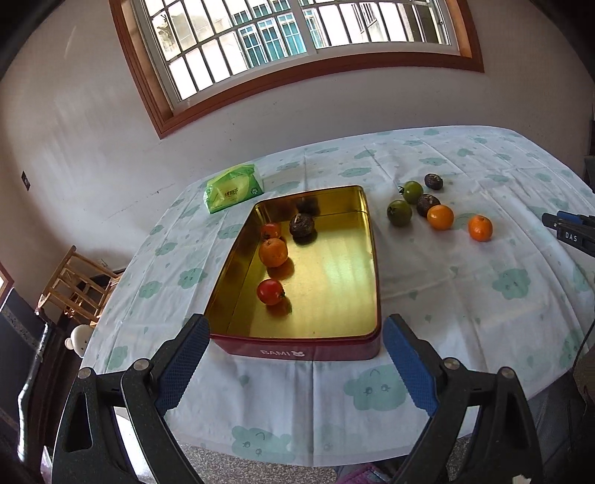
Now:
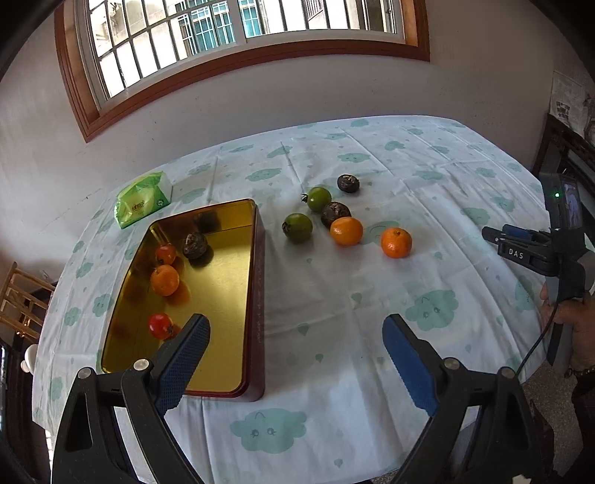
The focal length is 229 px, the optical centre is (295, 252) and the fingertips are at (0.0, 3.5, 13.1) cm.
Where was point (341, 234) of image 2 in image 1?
[437, 218]
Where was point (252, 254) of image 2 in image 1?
[371, 226]
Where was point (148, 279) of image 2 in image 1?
[251, 253]
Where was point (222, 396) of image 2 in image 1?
[352, 344]
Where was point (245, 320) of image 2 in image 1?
[375, 278]
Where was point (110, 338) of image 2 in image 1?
[214, 302]
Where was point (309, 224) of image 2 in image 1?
[409, 210]
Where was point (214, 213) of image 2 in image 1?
[315, 200]
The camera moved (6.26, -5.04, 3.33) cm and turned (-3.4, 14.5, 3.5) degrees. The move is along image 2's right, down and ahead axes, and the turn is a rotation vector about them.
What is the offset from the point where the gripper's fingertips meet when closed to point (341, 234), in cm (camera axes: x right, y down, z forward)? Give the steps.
Same point in image 1: (437, 218)
Lens distortion: too large to triangulate
Depth by eye ~ 26.5 cm
Right of the camera = (x - centre x) * depth / focal length = (341 - 295) * 26.5 / 229 = 5.3 cm
Down from the camera = (y - centre y) * depth / focal length = (234 - 252) * 26.5 / 229 = -2.1 cm
Offset = (right, down, depth) - fingertips = (5.3, -2.1, 26.5) - (0.0, 3.5, 13.1) = (5.3, -5.6, 13.4) cm
Would the fingertips close on that exact spot? no
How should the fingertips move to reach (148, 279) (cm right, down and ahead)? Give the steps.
Same point in image 1: (251, 253)
Lens distortion: too large to triangulate
Depth by eye ~ 28.0 cm
Right of the camera ~ -21.3 cm
Down from the camera ~ 3.8 cm
Offset = (right, down, depth) - fingertips = (-21.3, 3.8, 28.0) - (0.0, 3.5, 13.1) = (-21.3, 0.3, 14.9) cm
Would the fingertips close on that exact spot? no
